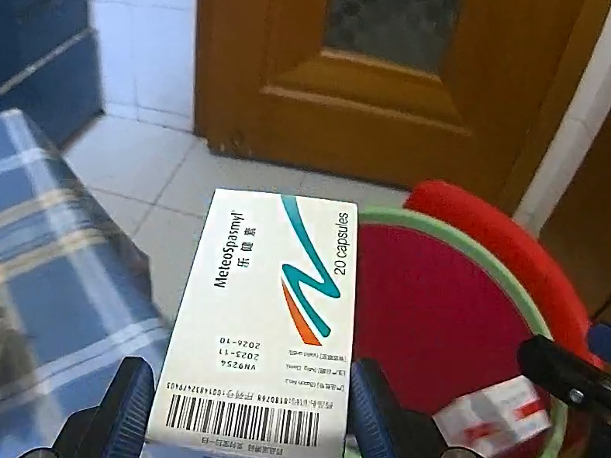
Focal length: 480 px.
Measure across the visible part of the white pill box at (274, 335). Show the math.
True span ≈ 4.8 cm
Opposite edges: (176, 322), (351, 346)
Apparent span = √((351 - 176)² + (346 - 322)²) = 177 px
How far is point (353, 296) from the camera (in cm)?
13.4
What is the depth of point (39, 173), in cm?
26.8
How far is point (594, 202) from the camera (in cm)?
74.4
